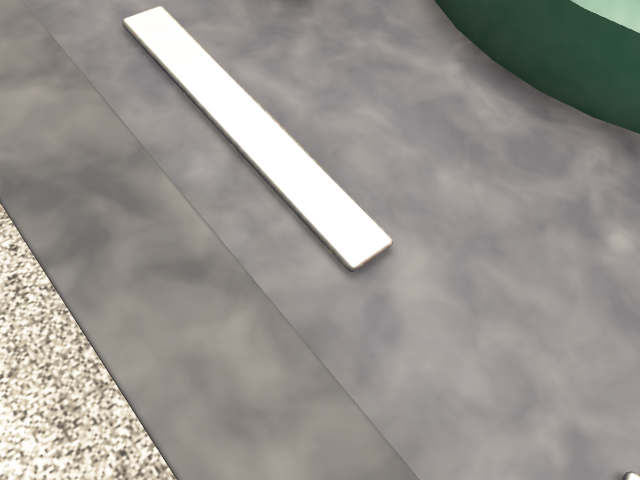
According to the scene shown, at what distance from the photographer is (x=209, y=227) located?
300 mm

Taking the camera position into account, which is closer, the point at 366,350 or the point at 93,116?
the point at 366,350

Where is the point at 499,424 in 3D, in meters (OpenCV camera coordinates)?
(0.090, 0.092, 0.283)

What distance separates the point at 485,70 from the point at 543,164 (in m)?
0.095

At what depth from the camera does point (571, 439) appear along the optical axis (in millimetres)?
283

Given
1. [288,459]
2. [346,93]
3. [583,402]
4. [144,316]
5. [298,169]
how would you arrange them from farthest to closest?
1. [346,93]
2. [298,169]
3. [583,402]
4. [144,316]
5. [288,459]

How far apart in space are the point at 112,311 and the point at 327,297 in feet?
0.366

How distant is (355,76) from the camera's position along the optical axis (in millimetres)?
414

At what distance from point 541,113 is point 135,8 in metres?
0.313

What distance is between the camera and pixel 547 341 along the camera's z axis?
1.023 ft

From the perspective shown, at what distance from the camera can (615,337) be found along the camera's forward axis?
0.317 m

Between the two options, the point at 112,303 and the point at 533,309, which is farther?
the point at 533,309

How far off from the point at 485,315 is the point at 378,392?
0.256 ft

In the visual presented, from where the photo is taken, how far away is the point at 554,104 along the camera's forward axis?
0.420m

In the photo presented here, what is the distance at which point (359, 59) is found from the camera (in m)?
0.425

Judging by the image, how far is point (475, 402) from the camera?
0.288m

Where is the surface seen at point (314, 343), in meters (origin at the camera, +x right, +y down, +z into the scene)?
(-0.003, 0.054, 0.297)

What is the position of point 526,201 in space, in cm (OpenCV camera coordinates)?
(13.3, -2.5, 36.6)

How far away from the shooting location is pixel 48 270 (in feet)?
0.908

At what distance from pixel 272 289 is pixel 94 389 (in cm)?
86.1

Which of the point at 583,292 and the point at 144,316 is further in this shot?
the point at 583,292

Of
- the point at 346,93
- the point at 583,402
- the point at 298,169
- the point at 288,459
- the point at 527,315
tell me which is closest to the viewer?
the point at 288,459
